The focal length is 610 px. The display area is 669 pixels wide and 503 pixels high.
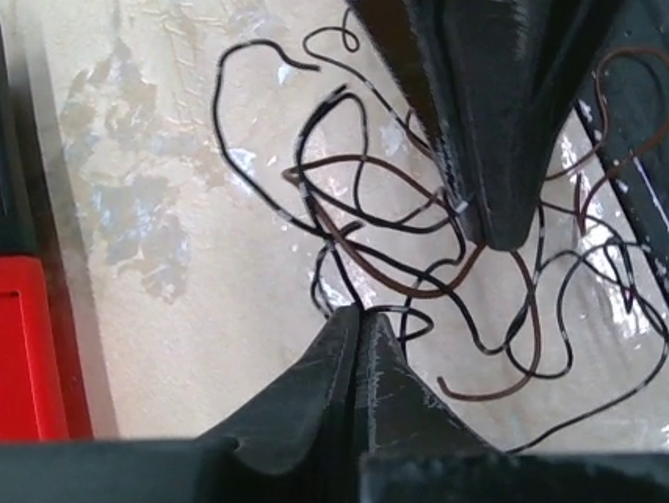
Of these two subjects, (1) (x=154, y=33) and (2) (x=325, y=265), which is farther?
(1) (x=154, y=33)

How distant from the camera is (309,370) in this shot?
107 millimetres

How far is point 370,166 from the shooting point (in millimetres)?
255

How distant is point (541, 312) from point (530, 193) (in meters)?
0.101

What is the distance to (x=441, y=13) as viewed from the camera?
10.1cm

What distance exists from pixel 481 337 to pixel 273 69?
150mm

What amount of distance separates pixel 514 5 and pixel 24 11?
312mm

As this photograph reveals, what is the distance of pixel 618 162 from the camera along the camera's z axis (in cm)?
22.3

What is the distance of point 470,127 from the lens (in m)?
0.119

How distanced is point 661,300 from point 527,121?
0.439ft

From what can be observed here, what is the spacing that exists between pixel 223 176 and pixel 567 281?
0.152m

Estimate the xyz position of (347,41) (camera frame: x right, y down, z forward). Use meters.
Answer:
(0.006, -0.093, 0.269)

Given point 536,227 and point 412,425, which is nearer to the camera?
point 412,425

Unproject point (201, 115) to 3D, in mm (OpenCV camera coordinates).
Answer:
(-60, -62, 283)

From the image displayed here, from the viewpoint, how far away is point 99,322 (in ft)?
0.909

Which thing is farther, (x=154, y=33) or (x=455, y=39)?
(x=154, y=33)

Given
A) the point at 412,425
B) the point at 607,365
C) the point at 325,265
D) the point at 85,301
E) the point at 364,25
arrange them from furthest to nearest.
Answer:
1. the point at 85,301
2. the point at 325,265
3. the point at 607,365
4. the point at 364,25
5. the point at 412,425

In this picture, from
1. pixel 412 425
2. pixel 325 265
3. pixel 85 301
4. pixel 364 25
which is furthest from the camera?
pixel 85 301

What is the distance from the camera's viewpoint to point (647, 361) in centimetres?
21.0

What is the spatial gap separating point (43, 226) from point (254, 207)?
10.5cm

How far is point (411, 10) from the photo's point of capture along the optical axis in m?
0.102

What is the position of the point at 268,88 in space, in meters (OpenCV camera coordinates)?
(-0.029, -0.073, 0.276)

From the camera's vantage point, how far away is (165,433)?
258 mm
